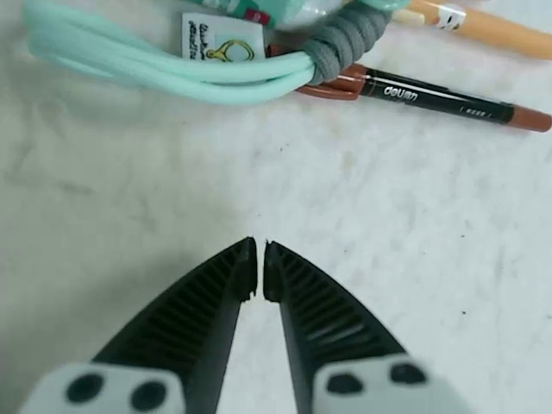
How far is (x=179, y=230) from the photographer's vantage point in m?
0.13

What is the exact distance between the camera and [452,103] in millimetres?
154

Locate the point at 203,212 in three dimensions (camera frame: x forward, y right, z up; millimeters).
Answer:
(129, -28, -2)

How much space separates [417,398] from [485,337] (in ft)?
0.34

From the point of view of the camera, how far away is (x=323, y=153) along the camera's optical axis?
145 millimetres

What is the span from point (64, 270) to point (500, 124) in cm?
17.6

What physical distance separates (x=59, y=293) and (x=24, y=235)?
2.0cm

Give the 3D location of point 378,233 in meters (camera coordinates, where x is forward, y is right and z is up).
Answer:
(0.147, 0.035, -0.010)

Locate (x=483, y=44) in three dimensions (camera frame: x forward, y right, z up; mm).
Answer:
(172, 87, 72)

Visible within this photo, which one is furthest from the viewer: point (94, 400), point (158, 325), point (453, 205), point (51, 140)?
point (453, 205)

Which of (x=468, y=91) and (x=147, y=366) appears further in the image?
(x=468, y=91)

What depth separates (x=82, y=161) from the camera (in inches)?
4.76

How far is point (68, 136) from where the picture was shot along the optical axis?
12.1 centimetres

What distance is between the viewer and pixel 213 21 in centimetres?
12.5

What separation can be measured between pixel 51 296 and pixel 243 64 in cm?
8.9

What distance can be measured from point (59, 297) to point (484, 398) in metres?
0.16

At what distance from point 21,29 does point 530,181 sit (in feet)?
0.66

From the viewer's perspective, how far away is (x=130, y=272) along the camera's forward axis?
0.12 metres

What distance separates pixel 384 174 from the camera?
151 mm

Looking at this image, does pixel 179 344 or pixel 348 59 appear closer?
pixel 179 344

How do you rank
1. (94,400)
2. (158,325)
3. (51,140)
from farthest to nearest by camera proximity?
(51,140) → (158,325) → (94,400)

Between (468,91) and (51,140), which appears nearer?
(51,140)

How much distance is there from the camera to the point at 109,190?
12.2 cm
